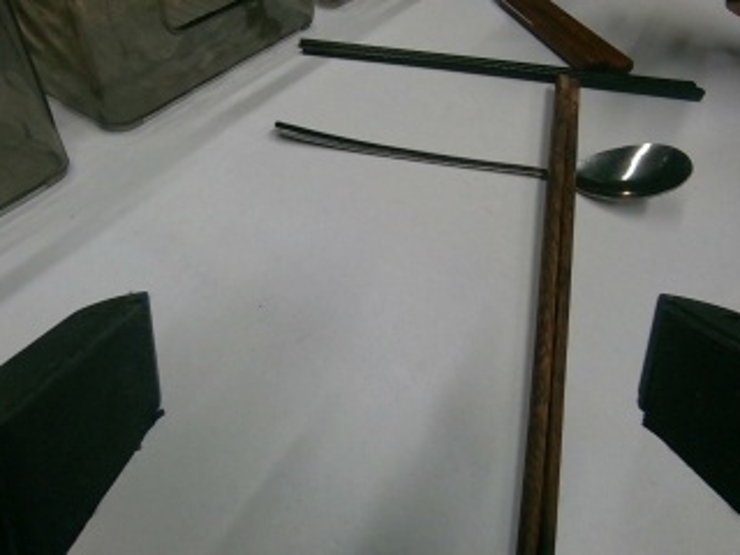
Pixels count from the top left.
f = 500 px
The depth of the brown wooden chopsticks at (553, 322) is 7 in.
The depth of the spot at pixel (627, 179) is 9 in.
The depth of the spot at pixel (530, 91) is 11 in.
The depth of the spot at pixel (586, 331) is 7 in.
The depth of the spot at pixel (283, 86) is 10 in.
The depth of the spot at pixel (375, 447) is 6 in.
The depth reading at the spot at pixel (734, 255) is 9 in.
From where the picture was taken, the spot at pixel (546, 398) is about 6 in away.
